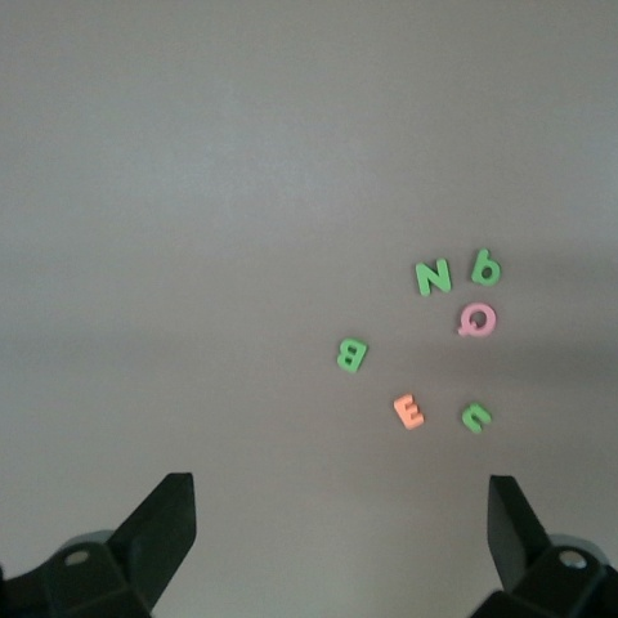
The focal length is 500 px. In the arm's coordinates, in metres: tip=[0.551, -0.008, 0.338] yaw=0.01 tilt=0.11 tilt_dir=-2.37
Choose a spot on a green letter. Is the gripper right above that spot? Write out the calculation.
Green letter: at (426, 277)
Where the gripper would land: (389, 321)
Gap right in the picture ≈ 0.037 m
Gap up in the picture ≈ 0.044 m
Picture right, in the arm's axes = (cos(yaw), sin(yaw)) = (cos(0.01), sin(0.01)) = (1.000, 0.010)
Picture up, in the arm's axes = (-sin(yaw), cos(yaw)) = (-0.010, 1.000)
Move = gap right · picture right + gap up · picture up = 0.037 · (1.000, 0.010) + 0.044 · (-0.010, 1.000) = (0.037, 0.044) m
New position = tip + move = (0.551, -0.008) + (0.037, 0.044) = (0.588, 0.036) m
Length of the move = √(0.037² + 0.044²) = 0.057 m
Lined up (within 0.02 m)? 0.057 ≥ 0.02, so no
